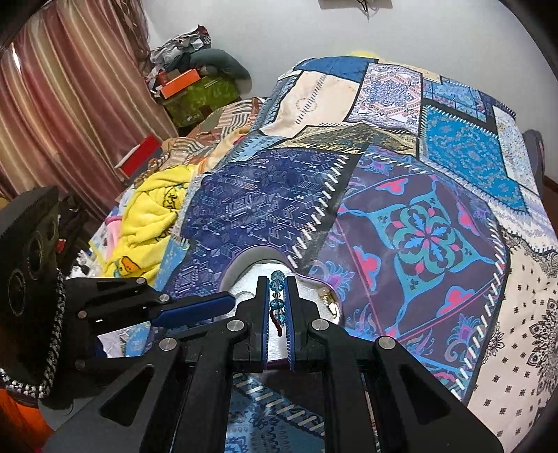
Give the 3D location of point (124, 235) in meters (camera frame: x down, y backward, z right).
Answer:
(0.012, -0.450, -0.371)

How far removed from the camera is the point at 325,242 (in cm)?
19.9

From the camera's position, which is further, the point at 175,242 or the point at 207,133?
the point at 207,133

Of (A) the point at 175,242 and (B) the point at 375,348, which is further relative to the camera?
(A) the point at 175,242

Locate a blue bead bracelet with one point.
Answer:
(277, 305)

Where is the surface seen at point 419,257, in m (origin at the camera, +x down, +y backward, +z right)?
(0.023, -0.151, 0.125)

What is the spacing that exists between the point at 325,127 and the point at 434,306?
0.39 metres

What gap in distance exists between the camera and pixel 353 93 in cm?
44.5

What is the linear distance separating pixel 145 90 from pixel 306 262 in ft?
6.30

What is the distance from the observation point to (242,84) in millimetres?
1442

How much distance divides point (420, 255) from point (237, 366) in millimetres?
165

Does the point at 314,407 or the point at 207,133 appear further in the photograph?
the point at 207,133

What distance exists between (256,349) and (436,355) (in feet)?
0.54

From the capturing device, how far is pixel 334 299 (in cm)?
15.3

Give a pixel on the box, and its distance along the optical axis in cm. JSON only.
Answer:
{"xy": [258, 252], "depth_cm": 18.4}

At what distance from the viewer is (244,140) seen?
389mm

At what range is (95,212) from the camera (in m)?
1.29

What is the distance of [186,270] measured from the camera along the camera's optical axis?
227 mm

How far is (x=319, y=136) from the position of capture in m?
0.35
